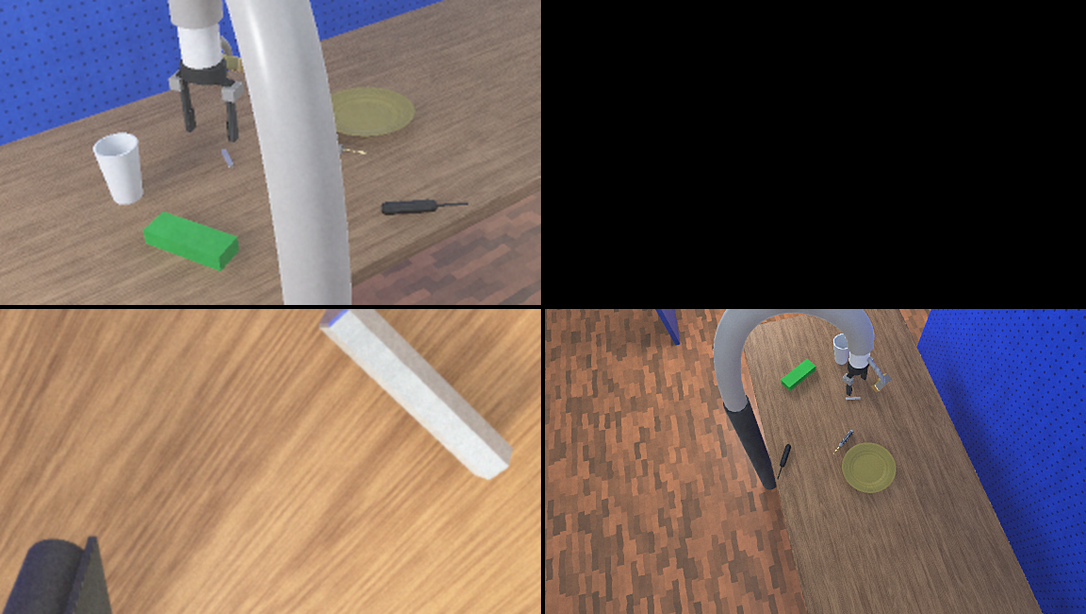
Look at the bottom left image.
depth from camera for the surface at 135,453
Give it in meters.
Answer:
It's 0.156 meters away.
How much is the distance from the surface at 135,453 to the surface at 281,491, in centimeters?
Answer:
Around 3.5 centimeters.
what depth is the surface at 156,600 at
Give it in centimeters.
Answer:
The camera is 18.2 centimeters from the surface at 156,600.
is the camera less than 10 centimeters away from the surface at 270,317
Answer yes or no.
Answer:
no
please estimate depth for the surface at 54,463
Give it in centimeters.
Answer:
Depth: 15.8 centimeters.
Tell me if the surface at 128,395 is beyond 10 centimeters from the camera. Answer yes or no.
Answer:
yes
